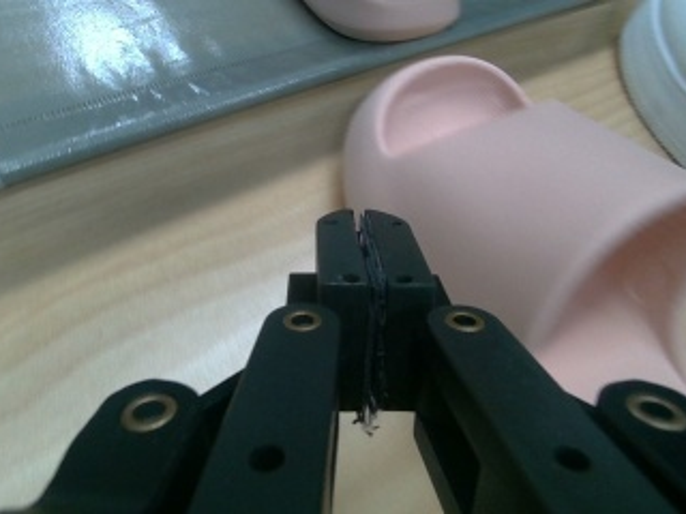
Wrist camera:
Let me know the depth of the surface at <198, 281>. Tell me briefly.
178mm from the camera.
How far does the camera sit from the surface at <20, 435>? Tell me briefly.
Looks like 139mm.
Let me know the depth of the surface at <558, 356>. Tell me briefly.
192mm, roughly.
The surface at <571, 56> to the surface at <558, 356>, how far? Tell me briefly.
The distance is about 228mm.
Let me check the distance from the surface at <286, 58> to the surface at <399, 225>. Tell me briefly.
Estimated: 177mm.
